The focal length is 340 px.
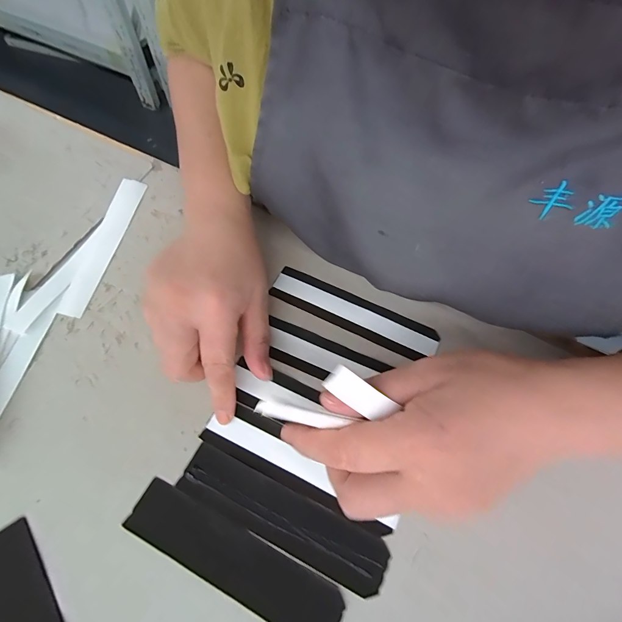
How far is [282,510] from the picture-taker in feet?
0.722

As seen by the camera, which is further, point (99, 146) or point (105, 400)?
point (99, 146)

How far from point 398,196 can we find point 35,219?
1.059 feet

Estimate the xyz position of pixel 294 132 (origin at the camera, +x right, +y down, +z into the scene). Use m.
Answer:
(-0.010, -0.107, 0.203)

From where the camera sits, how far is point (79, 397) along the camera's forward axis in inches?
9.64

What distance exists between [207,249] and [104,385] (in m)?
0.127

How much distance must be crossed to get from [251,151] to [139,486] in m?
0.234

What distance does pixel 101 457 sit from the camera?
23.0 centimetres

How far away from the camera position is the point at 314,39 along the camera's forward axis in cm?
17.1

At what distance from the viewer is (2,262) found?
0.287 m

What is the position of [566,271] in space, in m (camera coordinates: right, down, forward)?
(0.138, -0.021, 0.184)

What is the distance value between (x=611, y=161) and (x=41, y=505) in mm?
361

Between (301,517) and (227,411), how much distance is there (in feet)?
0.273

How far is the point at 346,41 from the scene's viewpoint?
6.55 inches

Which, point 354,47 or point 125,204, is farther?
point 125,204

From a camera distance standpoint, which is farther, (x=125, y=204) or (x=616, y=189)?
(x=125, y=204)

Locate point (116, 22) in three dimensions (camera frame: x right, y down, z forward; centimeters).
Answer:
(-72.0, -106.4, 125.9)

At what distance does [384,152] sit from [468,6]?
6.6cm

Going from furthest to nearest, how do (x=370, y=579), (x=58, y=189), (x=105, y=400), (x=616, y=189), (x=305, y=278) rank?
(x=58, y=189) → (x=305, y=278) → (x=105, y=400) → (x=370, y=579) → (x=616, y=189)

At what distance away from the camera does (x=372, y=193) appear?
0.652 feet

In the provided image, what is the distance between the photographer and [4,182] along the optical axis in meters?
0.332

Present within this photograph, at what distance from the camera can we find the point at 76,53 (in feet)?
4.535

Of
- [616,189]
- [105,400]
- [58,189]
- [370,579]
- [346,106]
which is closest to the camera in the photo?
[616,189]
